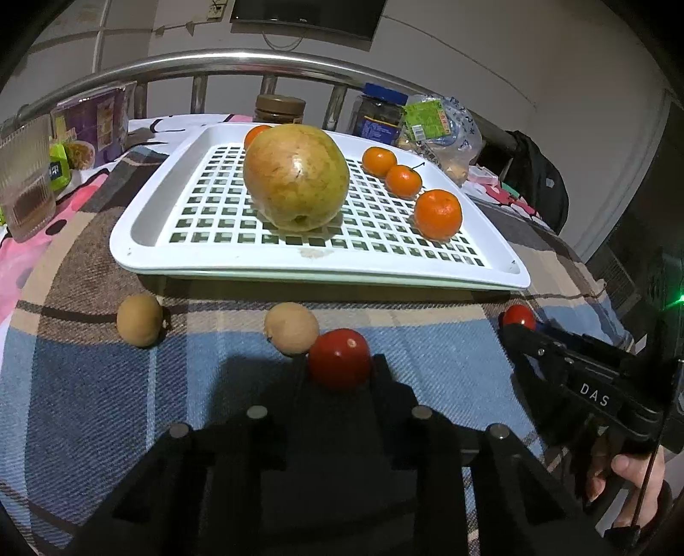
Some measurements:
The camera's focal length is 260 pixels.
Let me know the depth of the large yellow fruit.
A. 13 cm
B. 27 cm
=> A
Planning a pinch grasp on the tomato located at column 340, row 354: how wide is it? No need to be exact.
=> 3 cm.
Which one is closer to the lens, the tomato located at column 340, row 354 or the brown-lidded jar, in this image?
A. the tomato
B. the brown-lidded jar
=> A
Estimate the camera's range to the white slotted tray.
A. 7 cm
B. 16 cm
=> B
